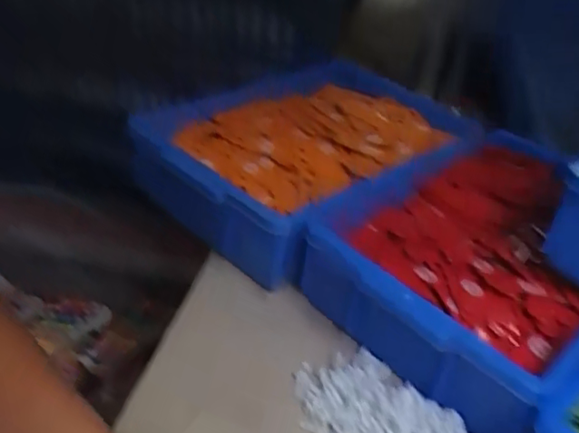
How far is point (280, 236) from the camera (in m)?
0.641
